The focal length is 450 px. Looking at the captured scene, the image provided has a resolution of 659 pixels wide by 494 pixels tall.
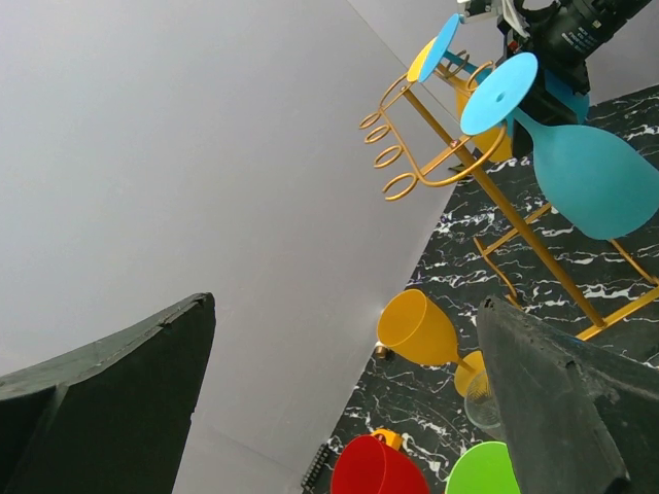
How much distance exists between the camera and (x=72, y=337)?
632mm

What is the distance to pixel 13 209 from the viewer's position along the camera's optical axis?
0.611m

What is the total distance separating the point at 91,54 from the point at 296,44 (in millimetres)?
340

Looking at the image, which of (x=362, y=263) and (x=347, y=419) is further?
(x=362, y=263)

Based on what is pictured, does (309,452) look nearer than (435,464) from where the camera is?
No

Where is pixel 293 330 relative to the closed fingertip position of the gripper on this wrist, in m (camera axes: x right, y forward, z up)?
(-0.067, 0.639, -0.129)

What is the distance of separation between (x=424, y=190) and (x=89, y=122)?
2.062 ft

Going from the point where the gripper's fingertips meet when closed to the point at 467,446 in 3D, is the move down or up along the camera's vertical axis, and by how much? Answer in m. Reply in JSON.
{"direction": "down", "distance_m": 0.242}

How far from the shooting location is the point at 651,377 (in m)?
0.078

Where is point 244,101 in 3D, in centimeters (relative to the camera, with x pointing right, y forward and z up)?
(-14.5, 77.2, 24.9)

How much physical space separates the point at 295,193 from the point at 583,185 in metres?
0.525

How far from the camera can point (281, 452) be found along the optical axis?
0.761m

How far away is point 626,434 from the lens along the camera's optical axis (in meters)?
0.067

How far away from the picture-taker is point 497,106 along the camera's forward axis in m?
0.343

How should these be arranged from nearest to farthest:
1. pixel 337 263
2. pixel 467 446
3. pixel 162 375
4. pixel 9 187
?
pixel 162 375
pixel 467 446
pixel 9 187
pixel 337 263

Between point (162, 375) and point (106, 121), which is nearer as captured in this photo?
point (162, 375)

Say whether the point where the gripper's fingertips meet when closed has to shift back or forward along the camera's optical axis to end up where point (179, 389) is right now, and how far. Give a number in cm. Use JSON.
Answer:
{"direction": "back", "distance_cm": 2.7}

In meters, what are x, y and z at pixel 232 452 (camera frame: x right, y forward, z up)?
(-0.157, 0.722, -0.333)

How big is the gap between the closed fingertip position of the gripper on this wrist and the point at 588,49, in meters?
0.404

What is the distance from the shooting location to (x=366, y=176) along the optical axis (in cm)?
88.3

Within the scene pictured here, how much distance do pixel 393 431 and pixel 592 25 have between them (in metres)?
0.588

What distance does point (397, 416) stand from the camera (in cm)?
70.0

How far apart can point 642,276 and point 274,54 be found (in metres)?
0.674

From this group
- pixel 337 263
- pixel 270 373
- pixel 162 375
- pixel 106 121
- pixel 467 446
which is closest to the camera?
pixel 162 375

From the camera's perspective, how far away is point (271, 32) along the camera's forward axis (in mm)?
800

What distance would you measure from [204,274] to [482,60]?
0.639 metres

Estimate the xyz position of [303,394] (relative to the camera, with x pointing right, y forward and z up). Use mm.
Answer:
(-46, 788, -262)
